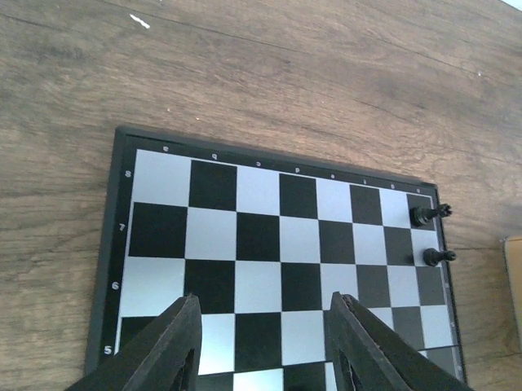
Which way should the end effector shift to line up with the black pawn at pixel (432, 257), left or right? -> Right
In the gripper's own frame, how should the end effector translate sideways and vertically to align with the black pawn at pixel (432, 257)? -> 14.1 cm to the right, then 8.5 cm down
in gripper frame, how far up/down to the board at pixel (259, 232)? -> 3.9 cm down
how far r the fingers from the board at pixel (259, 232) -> ~11.9 cm
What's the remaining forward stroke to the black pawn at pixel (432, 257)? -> ~14.9 cm
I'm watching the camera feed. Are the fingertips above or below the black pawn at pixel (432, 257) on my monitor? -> Below
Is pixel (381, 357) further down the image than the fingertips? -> Yes
